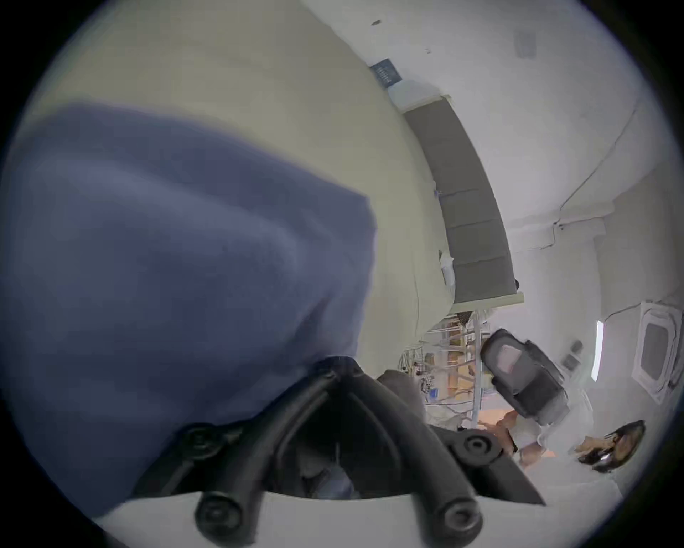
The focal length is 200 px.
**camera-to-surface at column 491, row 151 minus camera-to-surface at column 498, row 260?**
The gap is 637 mm.

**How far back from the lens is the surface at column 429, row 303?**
About 476 mm from the camera.

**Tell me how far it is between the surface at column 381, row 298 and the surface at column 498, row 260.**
Just about 741 mm.

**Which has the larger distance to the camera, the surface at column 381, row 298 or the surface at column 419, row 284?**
The surface at column 419, row 284 is farther.

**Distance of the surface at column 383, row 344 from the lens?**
Roughly 256 mm from the viewpoint.

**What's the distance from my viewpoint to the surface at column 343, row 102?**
I'd estimate 252 mm.

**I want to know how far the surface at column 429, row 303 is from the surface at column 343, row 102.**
Looks like 471 mm.

